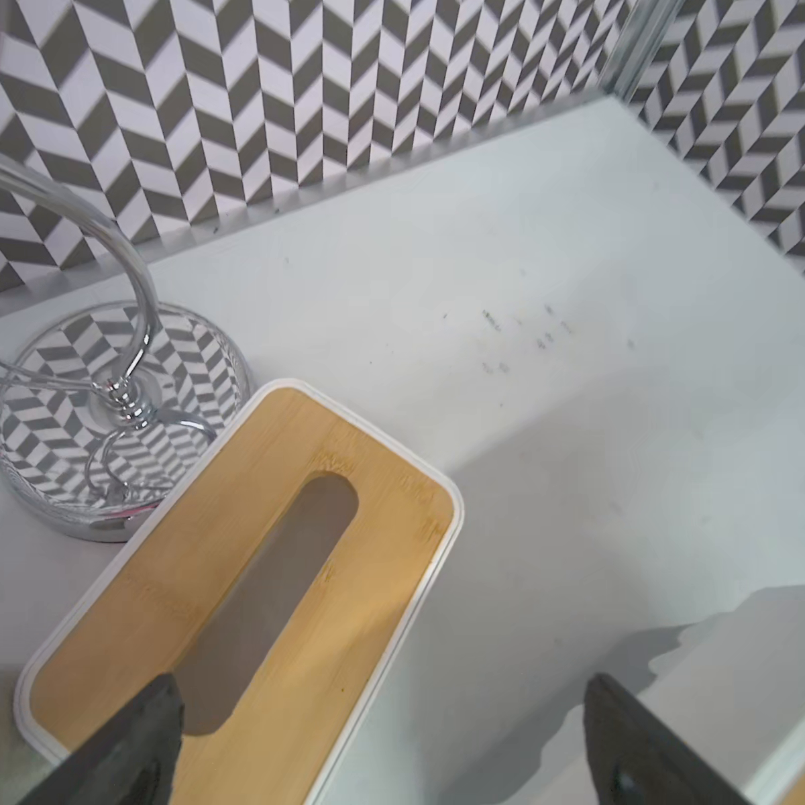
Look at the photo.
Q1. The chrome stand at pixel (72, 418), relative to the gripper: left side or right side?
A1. left

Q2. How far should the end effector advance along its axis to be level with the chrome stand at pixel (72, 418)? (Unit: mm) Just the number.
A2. 178

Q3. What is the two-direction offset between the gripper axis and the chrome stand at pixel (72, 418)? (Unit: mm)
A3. left: 167 and down: 31

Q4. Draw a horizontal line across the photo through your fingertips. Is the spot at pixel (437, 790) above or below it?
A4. below

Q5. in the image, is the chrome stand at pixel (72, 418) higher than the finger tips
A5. yes

